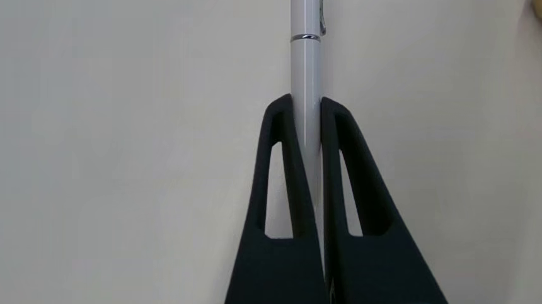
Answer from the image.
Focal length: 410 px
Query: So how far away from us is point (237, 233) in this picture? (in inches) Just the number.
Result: 6.7
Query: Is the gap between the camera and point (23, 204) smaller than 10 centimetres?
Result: No
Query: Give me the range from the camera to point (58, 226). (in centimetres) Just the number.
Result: 17.6
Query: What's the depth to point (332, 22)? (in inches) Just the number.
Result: 7.0
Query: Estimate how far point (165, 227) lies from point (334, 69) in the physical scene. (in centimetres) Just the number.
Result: 9.8
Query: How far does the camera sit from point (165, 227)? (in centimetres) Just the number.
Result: 17.2
